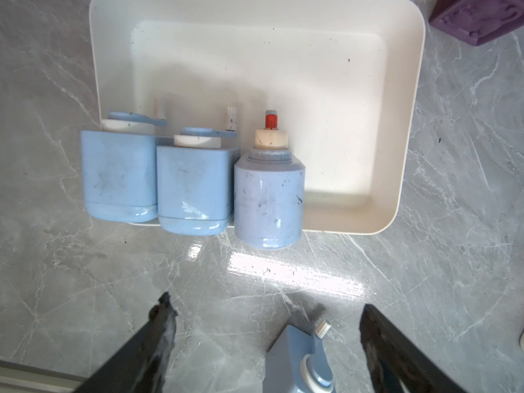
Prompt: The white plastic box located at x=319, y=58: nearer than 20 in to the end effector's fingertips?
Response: Yes

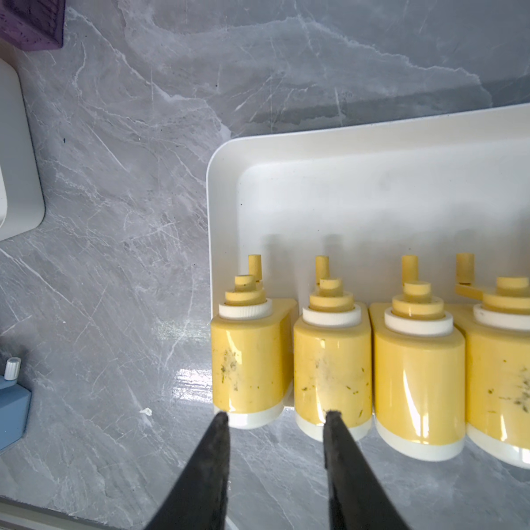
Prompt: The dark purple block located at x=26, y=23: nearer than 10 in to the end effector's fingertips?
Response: No

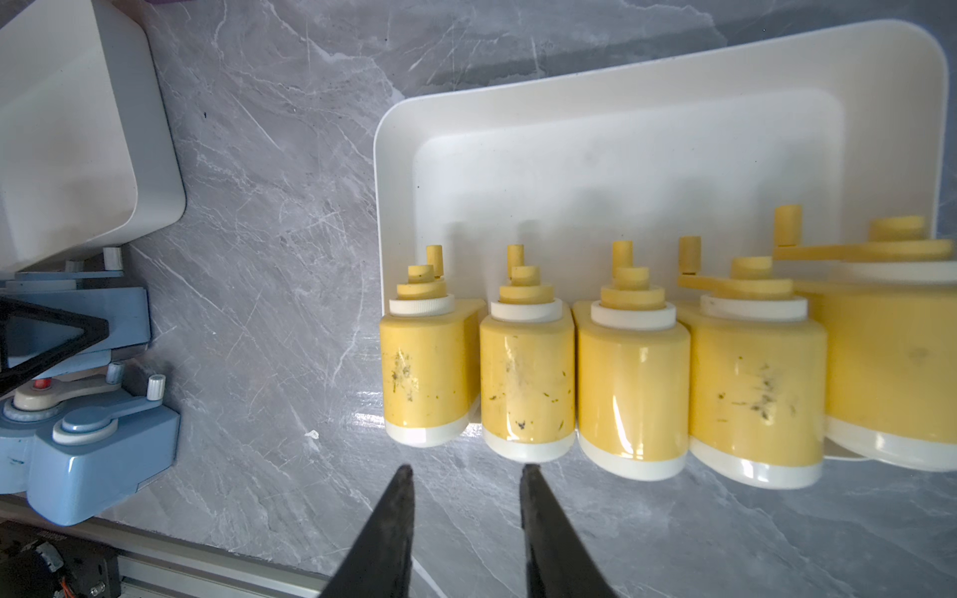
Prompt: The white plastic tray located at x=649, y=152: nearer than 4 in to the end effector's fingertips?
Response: No

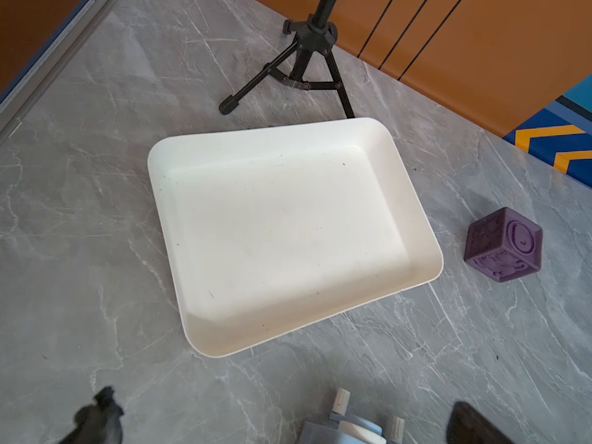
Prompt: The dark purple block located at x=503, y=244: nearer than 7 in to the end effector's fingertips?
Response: No

